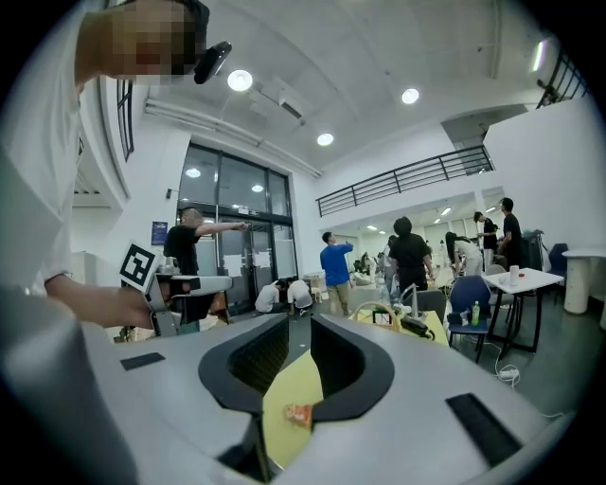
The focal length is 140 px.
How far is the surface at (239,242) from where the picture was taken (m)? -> Approx. 3.440 m
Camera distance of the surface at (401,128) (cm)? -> Approx. 336.2 cm
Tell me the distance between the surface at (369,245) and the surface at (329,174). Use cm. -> Approx. 370.7 cm
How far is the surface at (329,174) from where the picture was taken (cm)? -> Approx. 519.0 cm
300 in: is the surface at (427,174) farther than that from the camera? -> No
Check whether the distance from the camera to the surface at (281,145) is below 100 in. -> No
